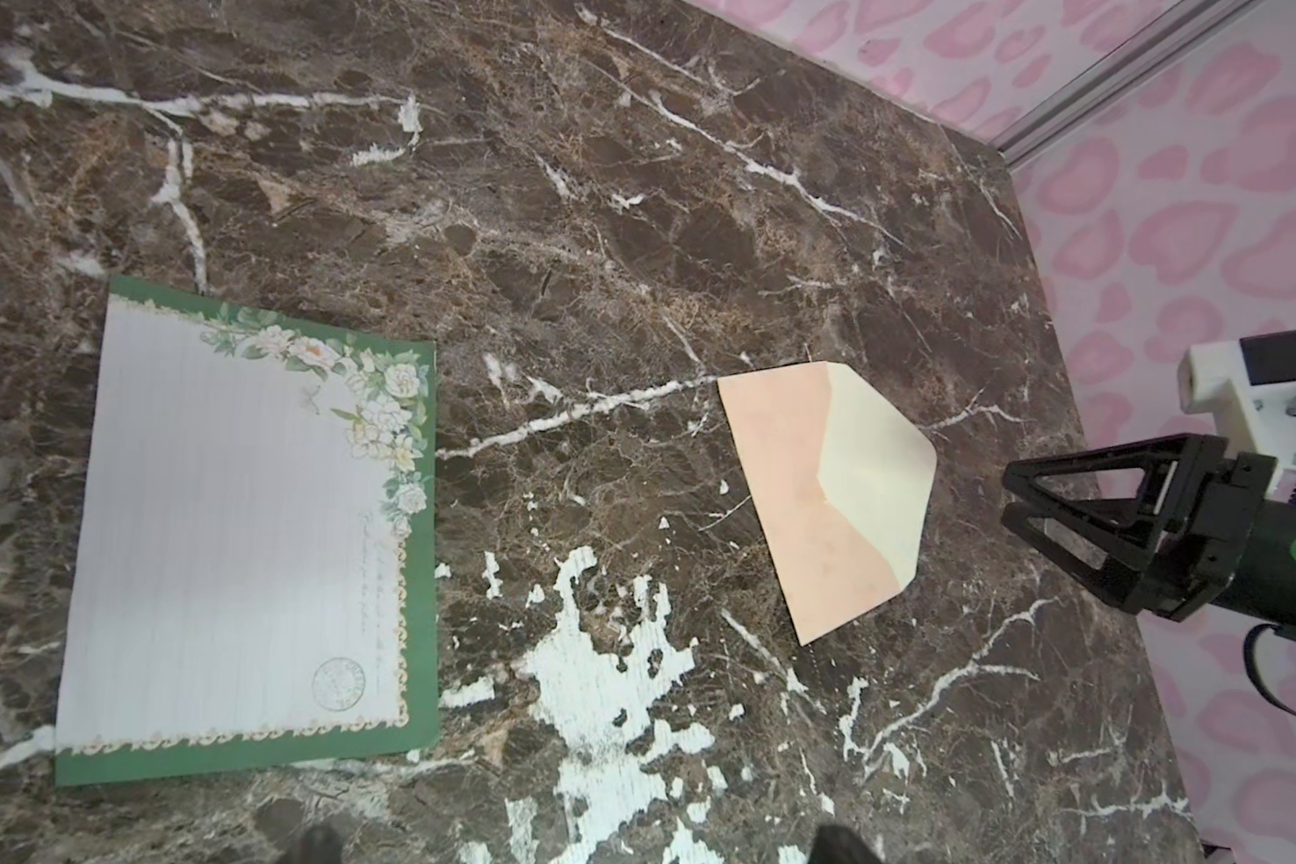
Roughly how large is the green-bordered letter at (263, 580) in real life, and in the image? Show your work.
Physical span ≈ 16.8 cm
Edge pixels: (241, 769), (294, 320)
Span in pixels = √((294 − 241)² + (769 − 320)²) = 452 px
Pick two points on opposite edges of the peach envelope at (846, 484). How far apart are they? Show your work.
Physical span ≈ 16.1 cm
Edge pixels: (807, 364), (884, 601)
Span in pixels = √((884 − 807)² + (601 − 364)²) = 249 px
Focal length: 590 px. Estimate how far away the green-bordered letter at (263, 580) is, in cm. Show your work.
Depth = focal length × physical span ÷ span in pixels = 590 × 16.8 ÷ 452 = 21.9 cm
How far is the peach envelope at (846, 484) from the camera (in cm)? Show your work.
Depth = focal length × physical span ÷ span in pixels = 590 × 16.1 ÷ 249 = 38.1 cm
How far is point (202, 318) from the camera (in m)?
0.236
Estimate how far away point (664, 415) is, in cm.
34.3
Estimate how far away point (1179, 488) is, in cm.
30.0
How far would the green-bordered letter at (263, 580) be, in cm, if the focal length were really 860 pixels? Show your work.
Depth = focal length × physical span ÷ span in pixels = 860 × 16.8 ÷ 452 = 32.0 cm
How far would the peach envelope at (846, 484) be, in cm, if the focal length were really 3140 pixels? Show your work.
Depth = focal length × physical span ÷ span in pixels = 3140 × 16.1 ÷ 249 = 203.0 cm
